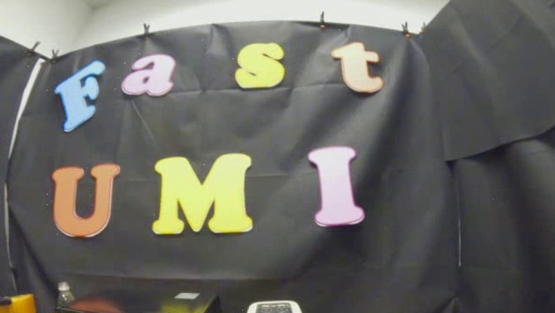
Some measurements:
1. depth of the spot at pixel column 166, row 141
107.2 cm
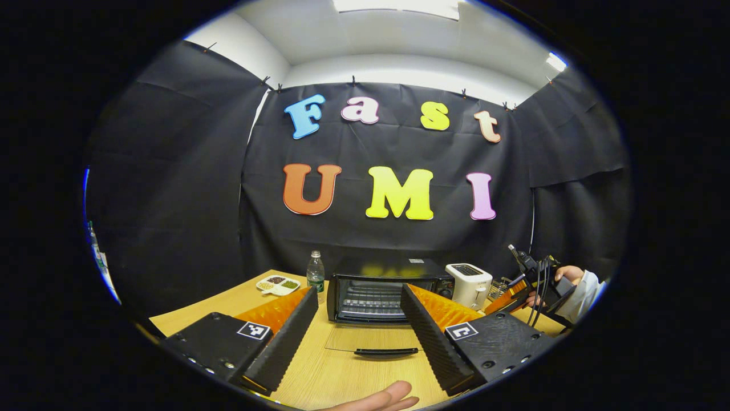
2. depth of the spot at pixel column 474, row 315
7.5 cm
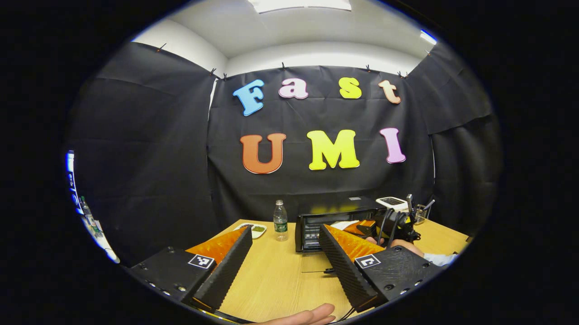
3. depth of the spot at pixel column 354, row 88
92.8 cm
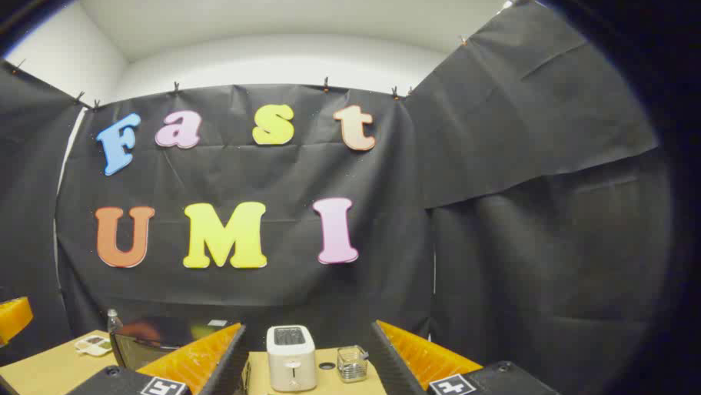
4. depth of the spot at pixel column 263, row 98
119.0 cm
